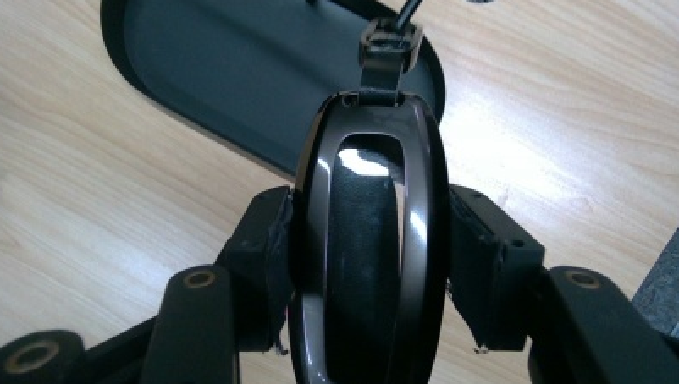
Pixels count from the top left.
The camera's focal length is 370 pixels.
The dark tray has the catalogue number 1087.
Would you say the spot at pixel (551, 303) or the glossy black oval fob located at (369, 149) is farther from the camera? the glossy black oval fob located at (369, 149)
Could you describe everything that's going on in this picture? A black gripper holds a glossy, dark oval object with a short strap and metal fitting at one end. Behind it, a black tray with rounded ends sits on a light wood-grain surface. Bright light reflects off both the object and the surface.
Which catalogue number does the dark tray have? The dark tray's catalogue number is 1087.
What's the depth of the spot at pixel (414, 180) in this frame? about 0.087 m
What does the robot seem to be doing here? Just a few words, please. Gripping a glossy oval object
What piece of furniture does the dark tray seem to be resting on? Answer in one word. Table
